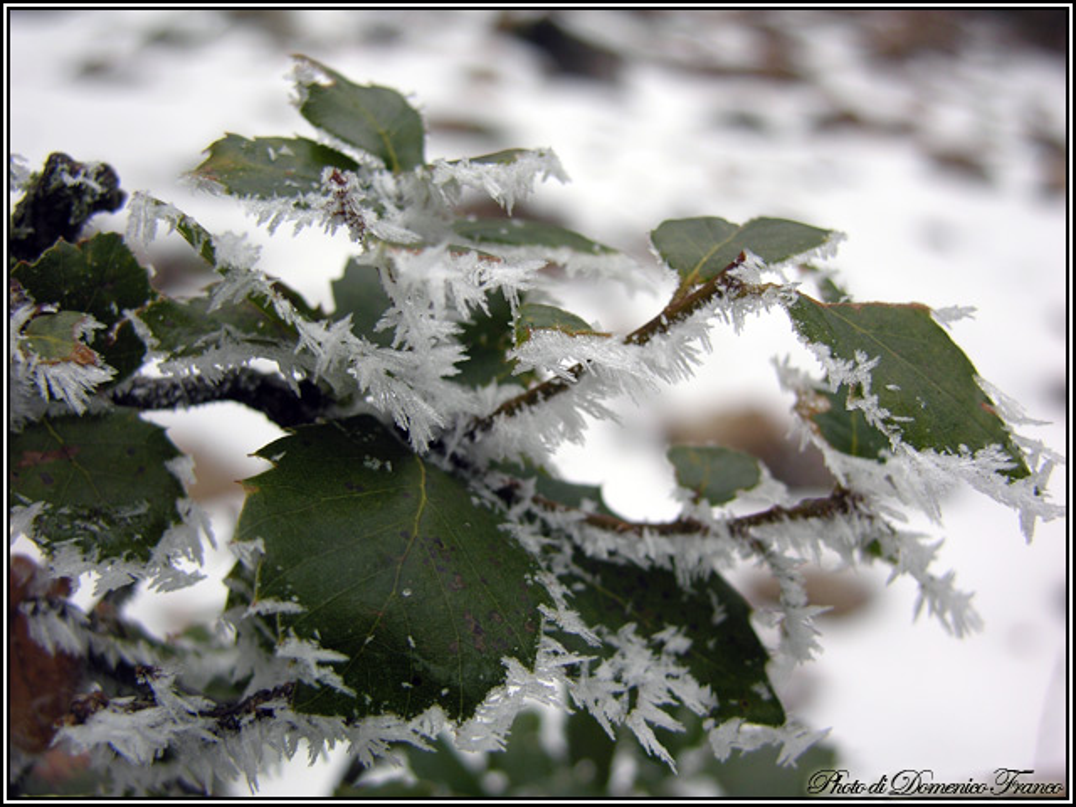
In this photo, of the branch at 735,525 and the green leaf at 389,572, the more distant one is the branch.
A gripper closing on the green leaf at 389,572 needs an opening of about 37 mm.
